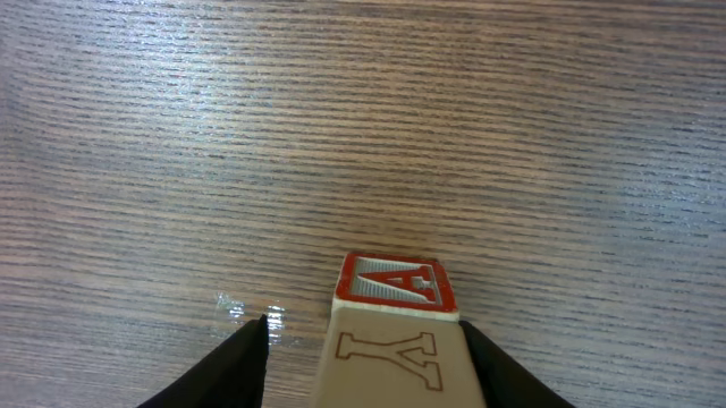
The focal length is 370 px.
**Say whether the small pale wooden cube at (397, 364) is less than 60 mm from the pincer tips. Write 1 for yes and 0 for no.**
1

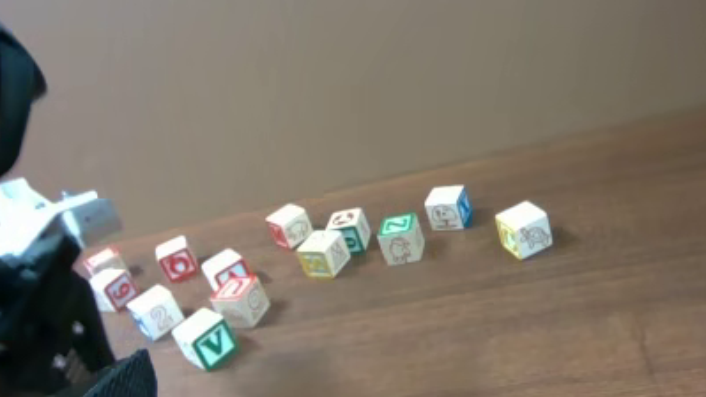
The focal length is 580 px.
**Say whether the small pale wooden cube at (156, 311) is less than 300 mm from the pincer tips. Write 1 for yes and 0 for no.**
0

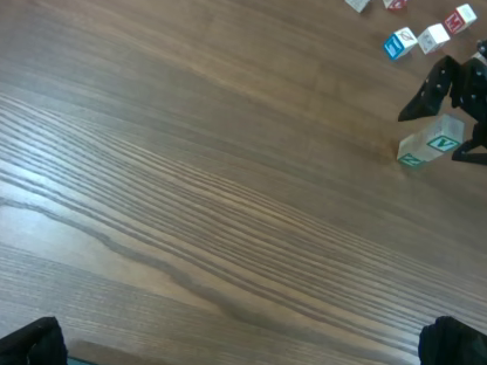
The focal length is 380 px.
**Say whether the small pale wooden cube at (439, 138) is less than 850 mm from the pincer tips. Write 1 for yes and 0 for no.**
1

